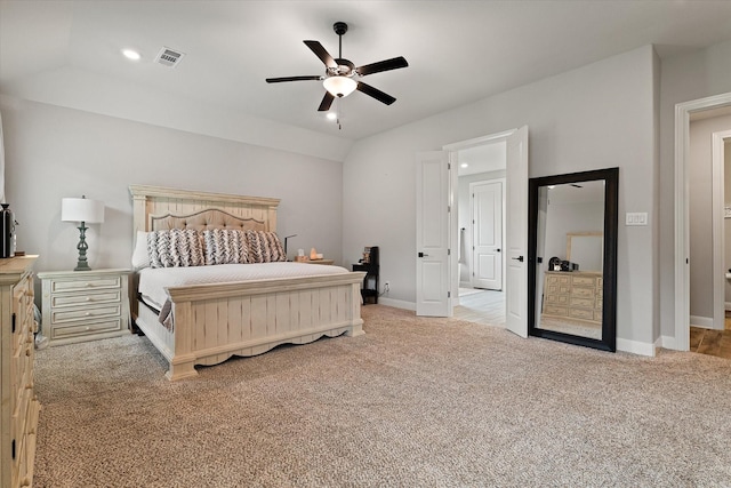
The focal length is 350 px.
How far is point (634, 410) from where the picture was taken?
2.13 metres

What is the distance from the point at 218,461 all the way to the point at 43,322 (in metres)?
2.97

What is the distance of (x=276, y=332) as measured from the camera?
3.27 meters

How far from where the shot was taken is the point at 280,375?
2711 millimetres

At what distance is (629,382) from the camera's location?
2.56 metres

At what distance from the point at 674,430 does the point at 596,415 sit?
1.18ft

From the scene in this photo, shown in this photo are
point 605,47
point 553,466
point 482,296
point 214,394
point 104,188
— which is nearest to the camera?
point 553,466

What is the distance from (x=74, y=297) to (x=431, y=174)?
433cm

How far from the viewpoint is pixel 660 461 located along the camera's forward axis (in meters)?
1.65

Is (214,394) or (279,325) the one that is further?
(279,325)

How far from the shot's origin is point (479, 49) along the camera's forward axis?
3.22 metres

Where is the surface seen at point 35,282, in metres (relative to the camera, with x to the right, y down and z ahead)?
(-3.47, 0.41, 3.69)

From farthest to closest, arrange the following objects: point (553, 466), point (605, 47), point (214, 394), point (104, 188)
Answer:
1. point (104, 188)
2. point (605, 47)
3. point (214, 394)
4. point (553, 466)

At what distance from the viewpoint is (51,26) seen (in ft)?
9.21

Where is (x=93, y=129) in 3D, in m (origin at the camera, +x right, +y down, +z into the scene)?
(-3.12, -1.31, 4.00)

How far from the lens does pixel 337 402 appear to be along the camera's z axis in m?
2.24

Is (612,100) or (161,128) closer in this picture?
(612,100)

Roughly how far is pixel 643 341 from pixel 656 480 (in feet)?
6.95

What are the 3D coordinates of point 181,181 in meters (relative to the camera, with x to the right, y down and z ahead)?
(-2.44, -0.83, 4.63)

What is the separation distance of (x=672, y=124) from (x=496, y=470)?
3.60 m

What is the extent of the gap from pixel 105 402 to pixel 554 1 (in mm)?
4149

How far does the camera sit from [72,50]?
3252mm

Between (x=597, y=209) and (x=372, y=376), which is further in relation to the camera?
(x=597, y=209)
